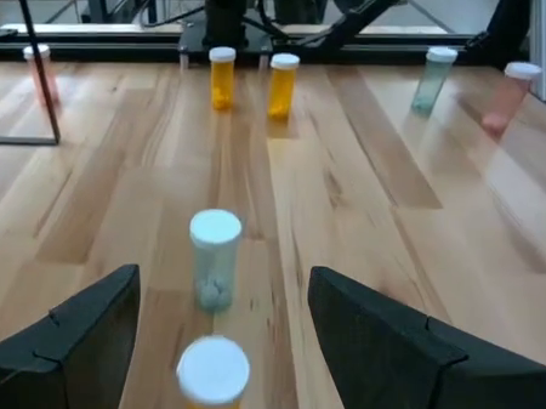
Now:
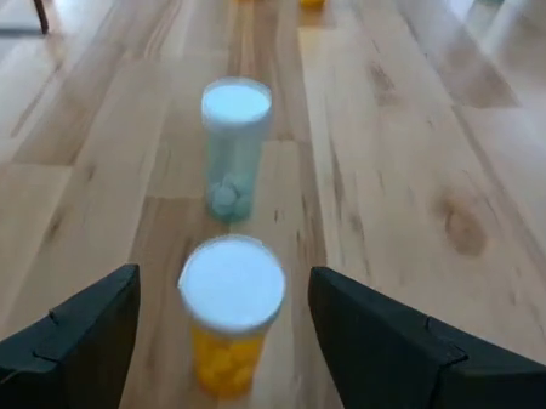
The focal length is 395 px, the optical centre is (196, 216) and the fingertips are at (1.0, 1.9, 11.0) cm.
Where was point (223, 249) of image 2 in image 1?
[209, 345]
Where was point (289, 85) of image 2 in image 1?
[260, 190]
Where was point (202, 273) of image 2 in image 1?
[195, 365]
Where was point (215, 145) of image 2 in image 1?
[201, 254]
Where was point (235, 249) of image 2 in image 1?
[217, 345]
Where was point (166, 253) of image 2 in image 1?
[164, 339]
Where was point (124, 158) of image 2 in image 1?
[127, 255]
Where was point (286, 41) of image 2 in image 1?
[258, 150]
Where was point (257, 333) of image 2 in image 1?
[232, 407]
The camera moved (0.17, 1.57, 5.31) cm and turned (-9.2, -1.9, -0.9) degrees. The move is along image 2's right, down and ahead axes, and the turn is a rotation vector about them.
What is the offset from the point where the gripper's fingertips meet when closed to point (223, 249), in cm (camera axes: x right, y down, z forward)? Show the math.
In image 1: (209, 345)
Lens distortion: small
Corrected for the turn = (209, 345) rotated by (9.2, 1.9, 0.9) degrees = (220, 278)
Shift in y = 278 - 249 = 29 px
Pixels from centre = 278 - 216 = 62 px
Depth = (focal length · move down - pixels from centre · move ahead) / shift = (395 · 1.57 - 62 · 5.31) / 29 = (620.15 - 329.22) / 29 = 290.93 / 29 = 10.0 cm
Right of the camera = (x - centre x) · depth / focal length = (223 - 196) · 10.0 / 395 = 0.7 cm
Down from the camera = (y - centre y) · depth / focal length = (249 - 216) · 10.0 / 395 = 0.8 cm
Offset = (right, down, depth) - fingertips = (0.7, 0.8, 10.0) - (1.0, 1.9, 11.0) = (-0.3, -1.1, -1.0) cm
Between the fingers? maybe
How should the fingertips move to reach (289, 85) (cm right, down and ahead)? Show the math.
In image 1: (260, 190)
Lens distortion: small
Corrected for the turn = (260, 190) rotated by (9.2, 1.9, 0.9) degrees = (276, 126)
Shift in y = 126 - 85 = 41 px
Pixels from centre = 126 - 216 = -90 px
Depth = (focal length · move down - pixels from centre · move ahead) / shift = (395 · 1.57 - (-90) · 5.31) / 41 = (620.15 - (-477.9)) / 41 = 1098.05 / 41 = 26.8 cm
Right of the camera = (x - centre x) · depth / focal length = (289 - 196) · 26.8 / 395 = 6.3 cm
Down from the camera = (y - centre y) · depth / focal length = (85 - 216) · 26.8 / 395 = -8.9 cm
Offset = (right, down, depth) - fingertips = (6.3, -8.9, 26.8) - (1.0, 1.9, 11.0) = (5.3, -10.8, 15.8) cm
Between the fingers? no
